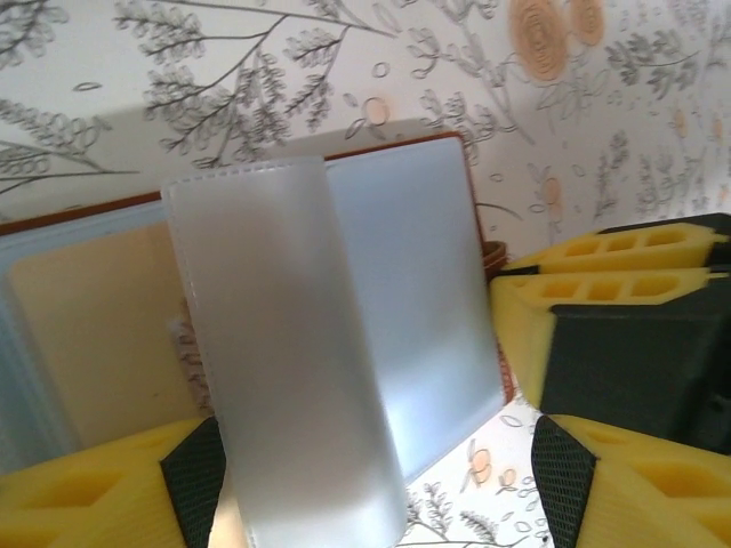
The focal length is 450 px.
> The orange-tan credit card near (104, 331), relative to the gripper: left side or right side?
Left.
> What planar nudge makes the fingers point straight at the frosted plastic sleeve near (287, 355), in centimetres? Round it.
Left by 2 cm; up by 1 cm.
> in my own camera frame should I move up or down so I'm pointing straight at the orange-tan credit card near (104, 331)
Up.
